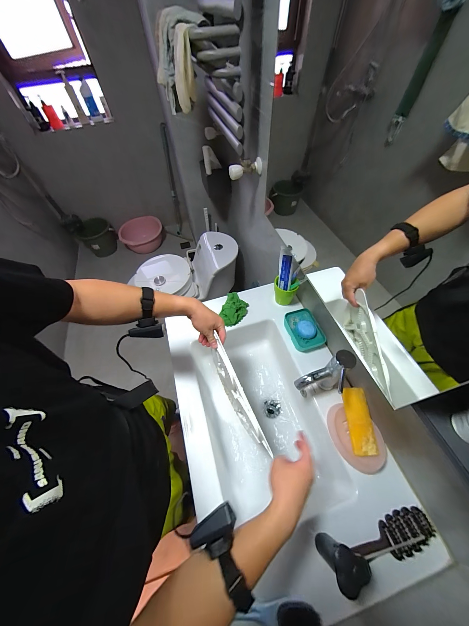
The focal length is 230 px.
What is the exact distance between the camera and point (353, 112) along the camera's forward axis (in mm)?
1441

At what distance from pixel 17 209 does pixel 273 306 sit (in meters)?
1.688

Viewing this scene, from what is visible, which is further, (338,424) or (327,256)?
(327,256)

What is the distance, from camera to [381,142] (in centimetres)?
138.6

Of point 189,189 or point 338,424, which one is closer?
point 338,424

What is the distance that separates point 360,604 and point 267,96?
1342 mm

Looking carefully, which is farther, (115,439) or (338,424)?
(338,424)

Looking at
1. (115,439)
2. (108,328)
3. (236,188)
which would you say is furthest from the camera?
(108,328)

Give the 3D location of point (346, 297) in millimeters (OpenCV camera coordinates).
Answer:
(311, -45, 629)

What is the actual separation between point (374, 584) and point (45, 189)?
2430 millimetres

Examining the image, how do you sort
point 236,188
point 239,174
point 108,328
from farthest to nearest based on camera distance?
point 108,328 → point 236,188 → point 239,174

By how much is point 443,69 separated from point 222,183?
3.674 feet

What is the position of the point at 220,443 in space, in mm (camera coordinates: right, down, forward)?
(-43, 402, 707)

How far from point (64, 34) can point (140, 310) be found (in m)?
2.081

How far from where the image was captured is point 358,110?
141.3 cm

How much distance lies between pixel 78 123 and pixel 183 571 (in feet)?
7.177

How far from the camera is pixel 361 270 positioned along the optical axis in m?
0.587

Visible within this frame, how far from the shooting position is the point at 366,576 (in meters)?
0.355

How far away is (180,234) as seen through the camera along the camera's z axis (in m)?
2.040

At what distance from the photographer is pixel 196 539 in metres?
0.337

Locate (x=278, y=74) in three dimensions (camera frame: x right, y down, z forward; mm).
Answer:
(305, -1661, 1553)

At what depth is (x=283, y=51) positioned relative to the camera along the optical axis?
1449mm

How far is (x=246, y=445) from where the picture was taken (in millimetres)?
689
